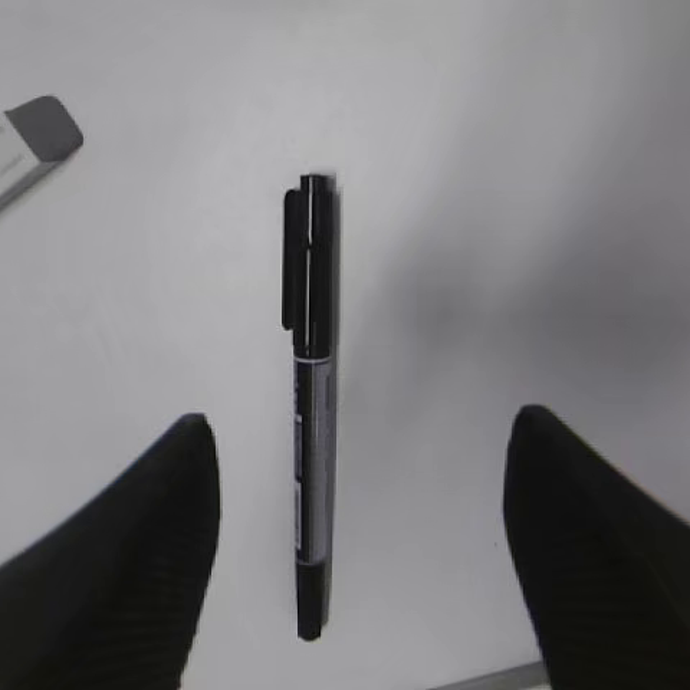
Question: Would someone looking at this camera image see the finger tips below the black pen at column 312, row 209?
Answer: yes

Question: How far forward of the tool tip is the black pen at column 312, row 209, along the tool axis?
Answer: 3.2 inches

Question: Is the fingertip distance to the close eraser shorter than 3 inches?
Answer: no

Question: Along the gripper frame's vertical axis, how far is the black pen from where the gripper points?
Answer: 0.9 inches up

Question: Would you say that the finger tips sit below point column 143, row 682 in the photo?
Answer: no

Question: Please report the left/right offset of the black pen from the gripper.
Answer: 0.5 inches to the left

